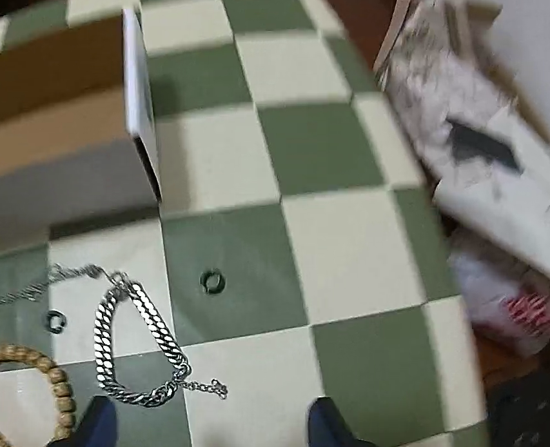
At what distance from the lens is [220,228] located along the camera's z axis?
9.64 inches

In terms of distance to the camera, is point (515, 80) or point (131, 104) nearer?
point (131, 104)

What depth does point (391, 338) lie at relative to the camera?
0.225 metres

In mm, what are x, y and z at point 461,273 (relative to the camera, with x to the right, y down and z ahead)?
(335, 73, 655)

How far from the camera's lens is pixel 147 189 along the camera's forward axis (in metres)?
0.231

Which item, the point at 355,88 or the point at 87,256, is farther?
the point at 355,88

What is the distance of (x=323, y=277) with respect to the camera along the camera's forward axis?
0.237 m

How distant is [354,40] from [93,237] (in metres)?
1.000

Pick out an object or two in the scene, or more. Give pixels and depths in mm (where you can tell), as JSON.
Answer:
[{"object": "thin silver chain", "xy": [34, 291]}, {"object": "thick silver chain bracelet", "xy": [150, 317]}, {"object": "open cardboard box", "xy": [34, 136], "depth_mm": 266}]

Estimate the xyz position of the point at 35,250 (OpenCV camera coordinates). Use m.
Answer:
(-0.157, 0.013, 0.229)

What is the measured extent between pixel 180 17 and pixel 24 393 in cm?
33.7

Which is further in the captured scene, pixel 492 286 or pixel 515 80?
pixel 515 80

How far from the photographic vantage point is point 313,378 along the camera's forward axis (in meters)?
0.212

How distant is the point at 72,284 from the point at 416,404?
0.735 ft

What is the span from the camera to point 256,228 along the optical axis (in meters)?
0.247

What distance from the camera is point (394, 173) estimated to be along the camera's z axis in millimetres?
274

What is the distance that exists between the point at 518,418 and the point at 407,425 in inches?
24.45

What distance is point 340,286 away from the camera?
0.774 feet
